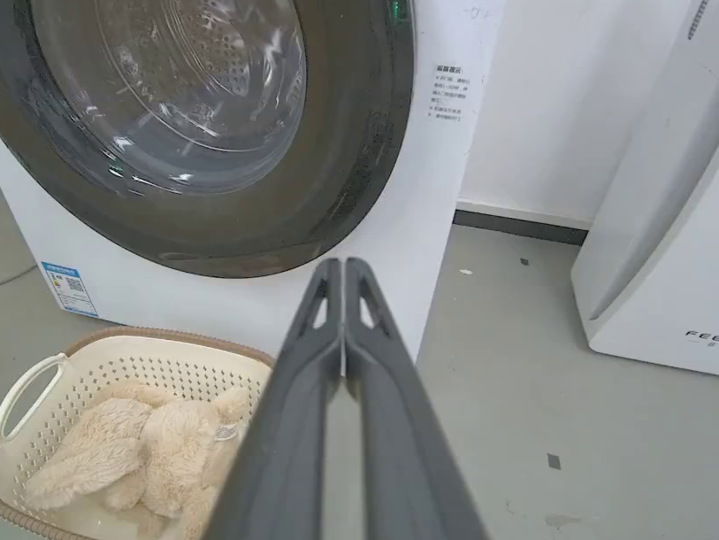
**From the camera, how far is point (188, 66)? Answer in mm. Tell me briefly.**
Point (188, 66) has a depth from the camera of 442 mm.

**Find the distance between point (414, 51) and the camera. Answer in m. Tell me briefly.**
Seen from the camera, point (414, 51) lies at a depth of 0.312 m.

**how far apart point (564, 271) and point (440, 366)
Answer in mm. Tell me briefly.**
The distance of point (564, 271) from point (440, 366) is about 403 mm.

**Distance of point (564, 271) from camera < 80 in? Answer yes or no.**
Yes.

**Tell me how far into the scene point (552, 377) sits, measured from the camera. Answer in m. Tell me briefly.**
The distance between the lens and point (552, 377) is 0.744 m.

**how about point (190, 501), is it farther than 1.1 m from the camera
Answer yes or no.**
No.

